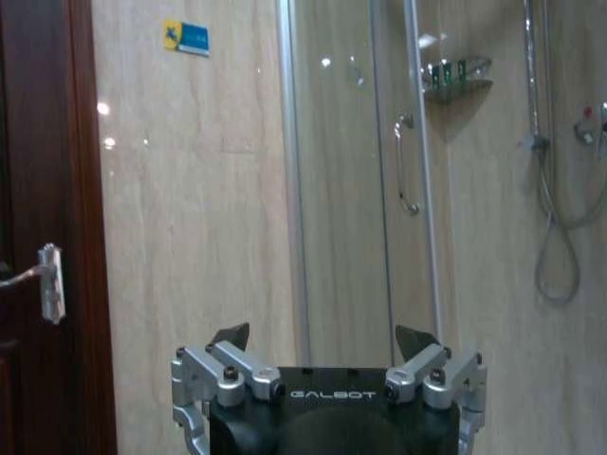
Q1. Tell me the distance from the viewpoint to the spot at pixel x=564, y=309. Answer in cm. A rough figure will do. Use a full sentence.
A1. The z-distance from the camera to the spot at pixel x=564, y=309 is 107 cm.

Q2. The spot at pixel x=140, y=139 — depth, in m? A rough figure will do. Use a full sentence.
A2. The z-distance from the camera to the spot at pixel x=140, y=139 is 0.79 m.

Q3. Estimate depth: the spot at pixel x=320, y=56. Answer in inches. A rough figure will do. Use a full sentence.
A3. From the lens, the spot at pixel x=320, y=56 is about 38 in away.

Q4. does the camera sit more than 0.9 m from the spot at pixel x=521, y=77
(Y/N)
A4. Y

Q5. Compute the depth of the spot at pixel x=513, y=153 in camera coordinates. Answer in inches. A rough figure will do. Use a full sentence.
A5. Measured from the camera, the spot at pixel x=513, y=153 is 48 in away.

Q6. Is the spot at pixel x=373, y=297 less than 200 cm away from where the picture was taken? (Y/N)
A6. Y

